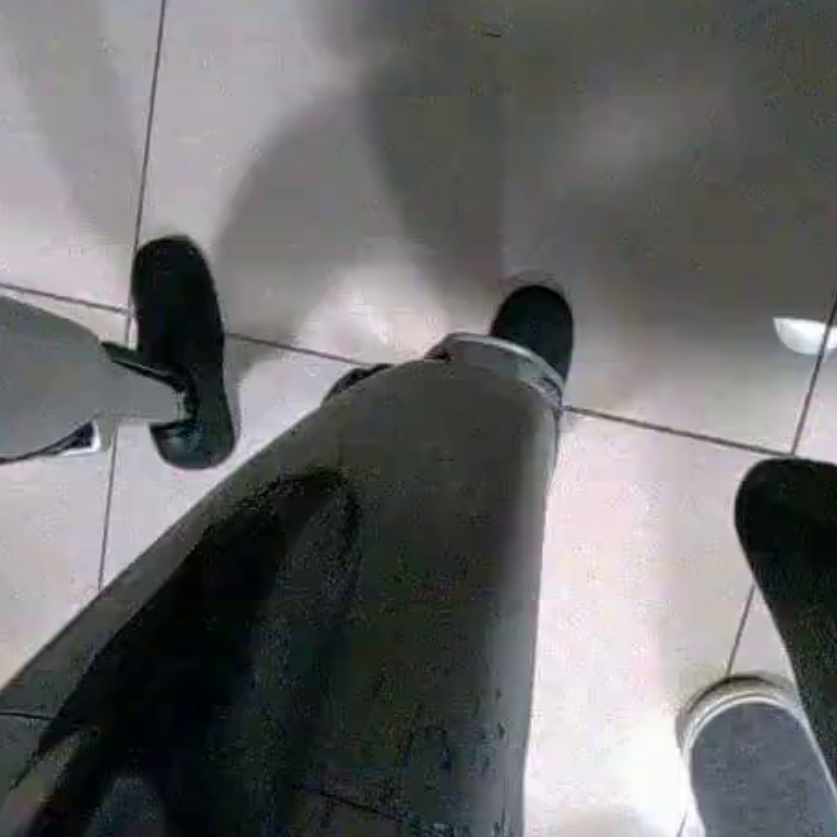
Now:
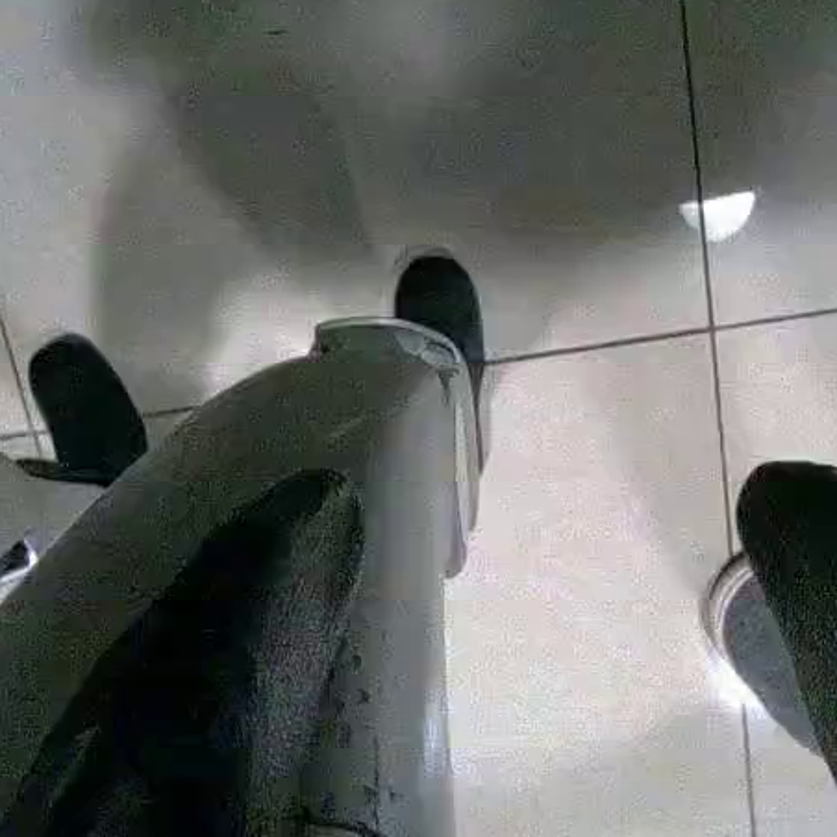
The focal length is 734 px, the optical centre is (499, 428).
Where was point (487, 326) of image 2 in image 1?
[573, 373]
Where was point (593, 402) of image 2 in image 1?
[649, 483]
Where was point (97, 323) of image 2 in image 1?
[219, 237]
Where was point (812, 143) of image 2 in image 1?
out of view
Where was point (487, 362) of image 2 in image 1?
[566, 407]
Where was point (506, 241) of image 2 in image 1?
[624, 303]
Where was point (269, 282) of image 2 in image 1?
[391, 259]
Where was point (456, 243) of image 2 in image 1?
[574, 284]
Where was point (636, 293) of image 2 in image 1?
[728, 396]
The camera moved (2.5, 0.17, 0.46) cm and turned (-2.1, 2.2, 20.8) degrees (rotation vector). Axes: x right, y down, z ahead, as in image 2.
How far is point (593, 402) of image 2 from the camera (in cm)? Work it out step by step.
Match in image 1: (649, 483)
Lens distortion: small
Without the rotation = (649, 483) rotated by (2.1, -2.2, -20.8) degrees = (625, 405)
Disparity in x = 625 - 593 = 32 px
Pixels from centre = 625 - 499 = 126 px
Depth = (focal length × move right - pixels from centre × move ahead) / disparity = (734 × 2.5 - 126 × 0.46) / 32 = (1835 - 57.96) / 32 = 1777.04 / 32 = 55.5 cm
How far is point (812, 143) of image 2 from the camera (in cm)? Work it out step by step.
Match in image 1: out of view, so can't triangulate
Depth by eye ≈ 51.2 cm
